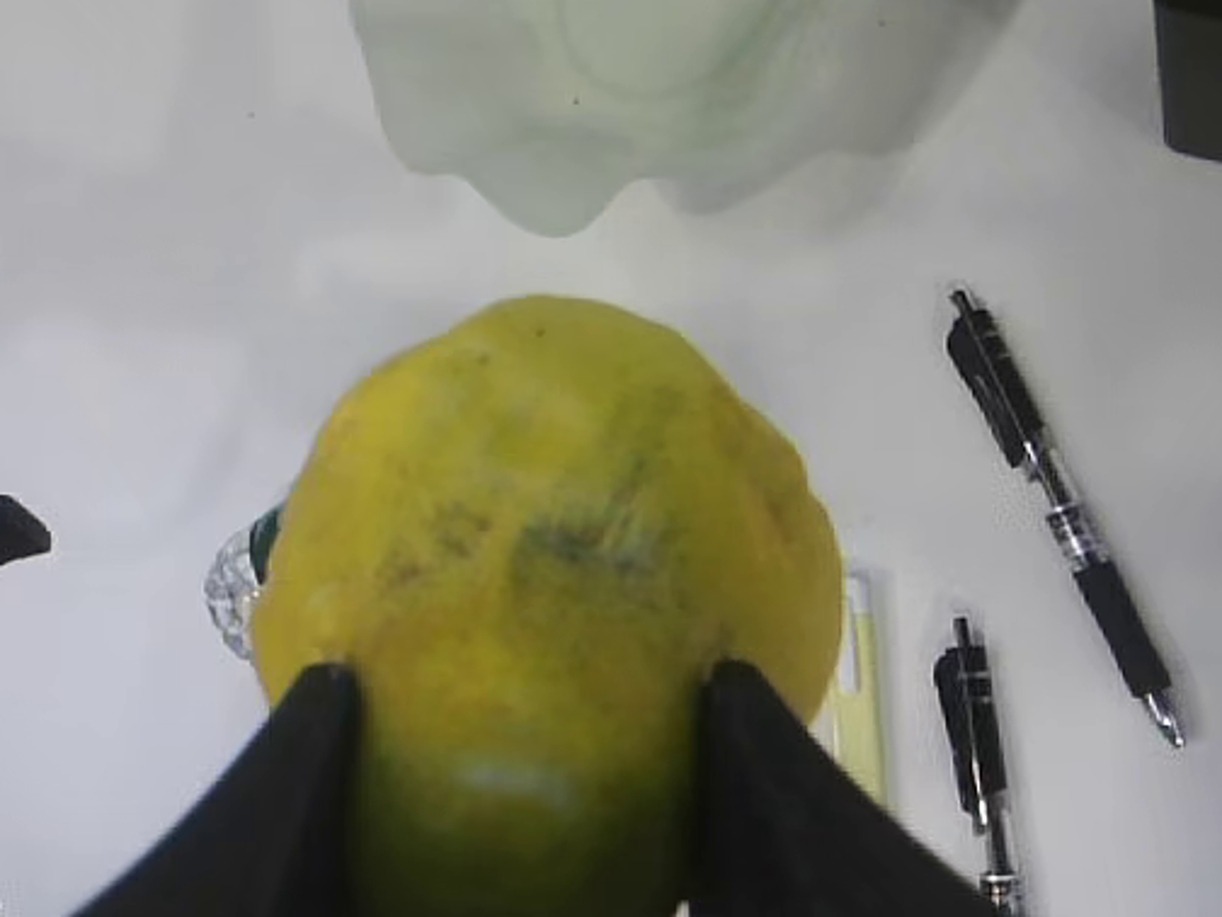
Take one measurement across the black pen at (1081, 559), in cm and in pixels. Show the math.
Actual size ≈ 14.9 cm
Opposite edges: (950, 296), (1175, 745)
Size in pixels = sqrt((1175 - 950)^2 + (745 - 296)^2) = 502 px
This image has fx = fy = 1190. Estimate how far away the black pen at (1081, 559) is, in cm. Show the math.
Distance from the camera = focal length * actual size / size in pixels = 1190 * 14.9 / 502 = 35.3 cm
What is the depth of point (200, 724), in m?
0.537
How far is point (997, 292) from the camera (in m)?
0.382
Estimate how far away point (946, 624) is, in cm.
37.8
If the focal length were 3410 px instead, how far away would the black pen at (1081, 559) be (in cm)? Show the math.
Distance from the camera = focal length * actual size / size in pixels = 3410 * 14.9 / 502 = 101.2 cm
